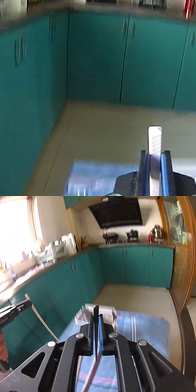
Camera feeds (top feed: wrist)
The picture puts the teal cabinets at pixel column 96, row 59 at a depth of 1.62 metres.
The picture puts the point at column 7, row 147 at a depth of 0.83 metres.
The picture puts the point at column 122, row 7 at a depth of 1.45 metres.
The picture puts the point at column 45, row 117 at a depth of 1.28 metres.
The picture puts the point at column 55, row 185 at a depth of 1.08 metres.
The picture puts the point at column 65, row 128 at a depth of 1.52 metres.
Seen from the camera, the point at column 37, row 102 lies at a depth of 1.15 metres.
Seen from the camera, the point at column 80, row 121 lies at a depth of 1.61 metres.
